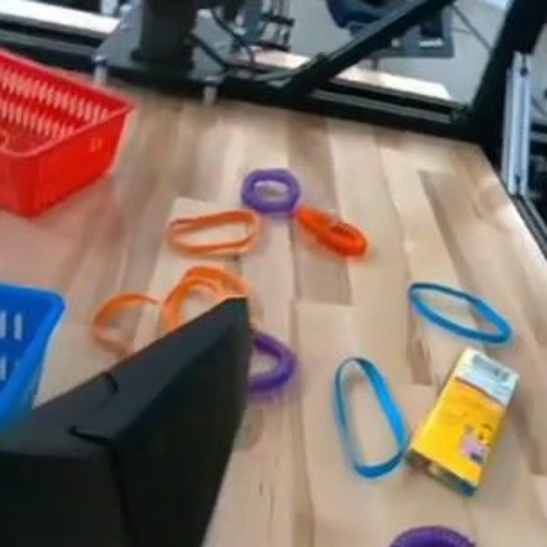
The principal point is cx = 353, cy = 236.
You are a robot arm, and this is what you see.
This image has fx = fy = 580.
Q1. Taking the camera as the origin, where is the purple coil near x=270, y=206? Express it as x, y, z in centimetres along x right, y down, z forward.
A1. [-6.4, -2.2, 45.7]

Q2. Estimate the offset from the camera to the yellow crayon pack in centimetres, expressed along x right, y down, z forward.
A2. [5.3, 10.7, 30.3]

